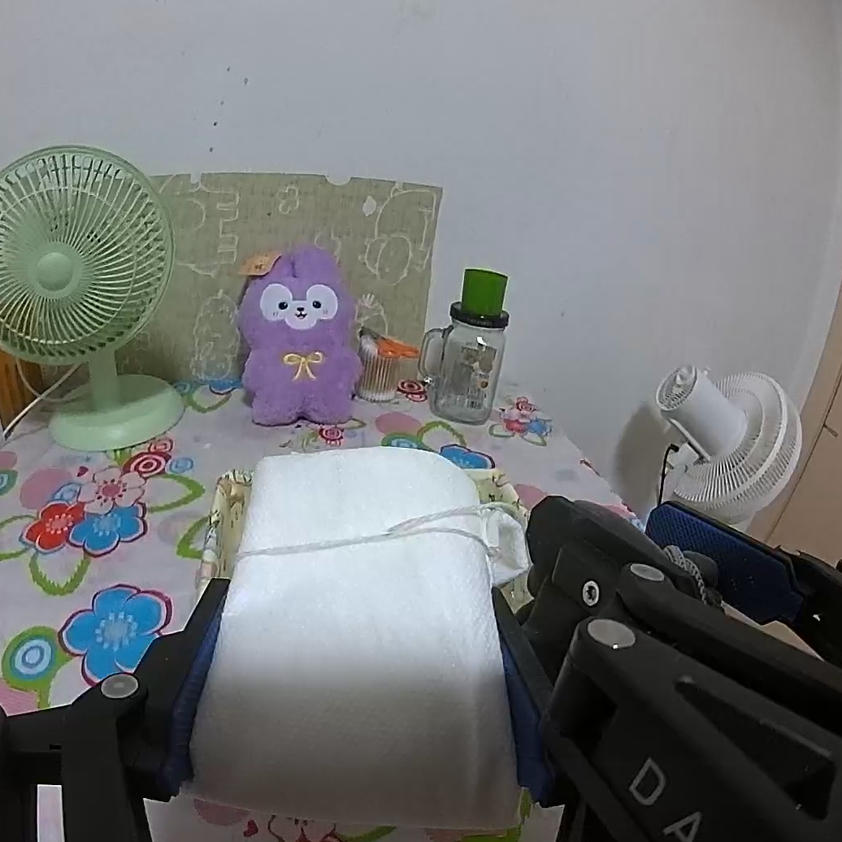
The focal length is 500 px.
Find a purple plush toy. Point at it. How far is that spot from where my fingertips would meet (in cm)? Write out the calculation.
Where the fingertips would meet: at (350, 592), depth ≈ 13.1 cm
Purple plush toy: at (299, 342), depth ≈ 54.4 cm
Ahead = object depth - fingertip depth = 54.4 - 13.1 = 41.3 cm
Right of the fingertips ≈ -5.8 cm
Down from the fingertips ≈ -16.8 cm
Straight-line distance = √(ahead² + right² + down²) = √(41.3² + (-5.8)² + (-16.8)²) = 45.0 cm
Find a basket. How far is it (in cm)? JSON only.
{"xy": [230, 496], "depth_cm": 30.3}
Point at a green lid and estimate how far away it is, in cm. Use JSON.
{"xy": [484, 292], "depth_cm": 53.2}
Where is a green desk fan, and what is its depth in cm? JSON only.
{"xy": [71, 301], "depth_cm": 37.4}
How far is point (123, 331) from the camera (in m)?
0.433
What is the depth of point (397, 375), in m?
0.635
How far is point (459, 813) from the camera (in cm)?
7.4
